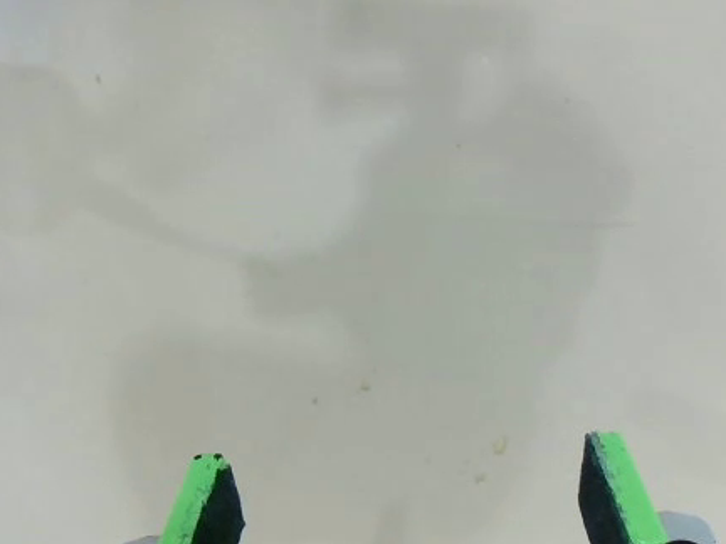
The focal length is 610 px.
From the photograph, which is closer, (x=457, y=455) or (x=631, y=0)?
(x=631, y=0)

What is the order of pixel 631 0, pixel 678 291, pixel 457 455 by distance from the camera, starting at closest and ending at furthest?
pixel 631 0 → pixel 678 291 → pixel 457 455

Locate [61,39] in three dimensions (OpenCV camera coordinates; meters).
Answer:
(-0.142, -0.111, 0.249)

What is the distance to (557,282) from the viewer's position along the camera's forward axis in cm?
27.7

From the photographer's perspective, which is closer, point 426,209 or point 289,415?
point 426,209

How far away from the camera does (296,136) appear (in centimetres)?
26.2

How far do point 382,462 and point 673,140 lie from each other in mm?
217

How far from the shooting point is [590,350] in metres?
0.286

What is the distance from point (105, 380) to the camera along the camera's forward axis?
29.5 cm

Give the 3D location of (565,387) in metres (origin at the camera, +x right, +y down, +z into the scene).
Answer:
(0.102, 0.057, 0.292)

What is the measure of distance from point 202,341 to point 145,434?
6.6 cm

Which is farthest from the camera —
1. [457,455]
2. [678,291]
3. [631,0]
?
[457,455]

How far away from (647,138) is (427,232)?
0.113 meters

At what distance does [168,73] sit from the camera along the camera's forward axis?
0.834 ft

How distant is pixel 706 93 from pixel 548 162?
88 mm

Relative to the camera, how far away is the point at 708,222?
267mm

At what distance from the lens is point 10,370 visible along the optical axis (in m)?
0.295

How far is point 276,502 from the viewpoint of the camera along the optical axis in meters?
0.314

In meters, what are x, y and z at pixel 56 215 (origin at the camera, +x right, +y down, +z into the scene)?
(-0.150, -0.029, 0.272)

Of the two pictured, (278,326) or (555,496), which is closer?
(278,326)

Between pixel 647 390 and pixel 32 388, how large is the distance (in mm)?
333

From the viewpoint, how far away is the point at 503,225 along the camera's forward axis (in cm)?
27.0

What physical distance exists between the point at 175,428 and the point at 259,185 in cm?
13.5
